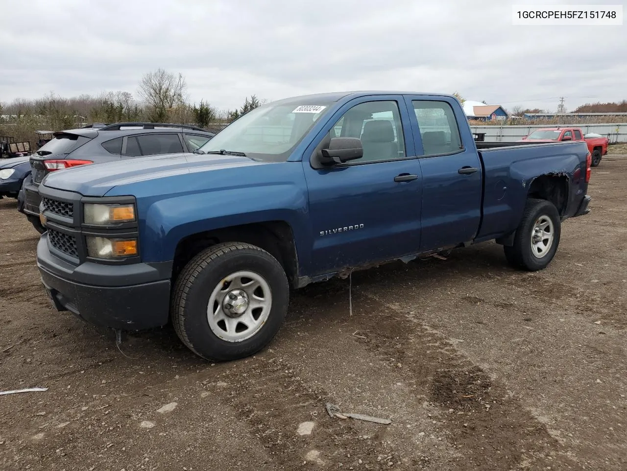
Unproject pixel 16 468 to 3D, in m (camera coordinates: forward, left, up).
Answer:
(2.37, 1.45, -1.14)

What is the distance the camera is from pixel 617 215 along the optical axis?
366 inches

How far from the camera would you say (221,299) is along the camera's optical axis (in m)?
3.29

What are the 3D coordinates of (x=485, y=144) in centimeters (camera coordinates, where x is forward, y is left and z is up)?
(629, -223, 118)

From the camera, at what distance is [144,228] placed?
2.95m

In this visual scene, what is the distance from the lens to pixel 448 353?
3.53 metres

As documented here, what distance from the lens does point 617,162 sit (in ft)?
77.6

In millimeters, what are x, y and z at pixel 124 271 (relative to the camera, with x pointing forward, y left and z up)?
(2936, 1143, -218)

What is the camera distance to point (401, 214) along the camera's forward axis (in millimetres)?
4156

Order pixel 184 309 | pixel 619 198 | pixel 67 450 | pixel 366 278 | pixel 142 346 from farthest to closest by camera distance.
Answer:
pixel 619 198
pixel 366 278
pixel 142 346
pixel 184 309
pixel 67 450

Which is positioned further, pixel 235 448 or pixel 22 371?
pixel 22 371

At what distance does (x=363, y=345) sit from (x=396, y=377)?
510 mm

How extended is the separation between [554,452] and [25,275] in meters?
5.47

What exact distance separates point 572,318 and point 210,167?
3279mm

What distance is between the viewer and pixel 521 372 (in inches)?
128

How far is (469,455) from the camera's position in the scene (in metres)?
2.44

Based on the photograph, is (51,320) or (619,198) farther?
(619,198)

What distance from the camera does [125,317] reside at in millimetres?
3018

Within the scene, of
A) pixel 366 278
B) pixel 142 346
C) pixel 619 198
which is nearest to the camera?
pixel 142 346

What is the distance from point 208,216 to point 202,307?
590 mm

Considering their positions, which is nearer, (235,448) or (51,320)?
(235,448)

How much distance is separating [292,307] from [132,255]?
6.12 feet

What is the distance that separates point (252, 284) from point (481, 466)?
179cm
